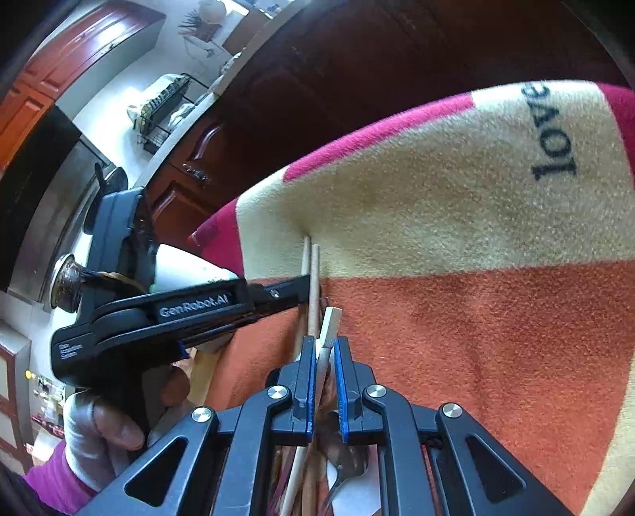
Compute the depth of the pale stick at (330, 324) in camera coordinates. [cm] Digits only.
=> 12.5
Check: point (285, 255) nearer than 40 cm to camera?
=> Yes.
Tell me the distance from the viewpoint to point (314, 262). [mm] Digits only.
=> 173
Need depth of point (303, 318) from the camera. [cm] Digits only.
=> 16.9
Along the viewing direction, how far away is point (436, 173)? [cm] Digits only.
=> 10.6
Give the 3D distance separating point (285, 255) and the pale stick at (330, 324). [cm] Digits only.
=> 10.6
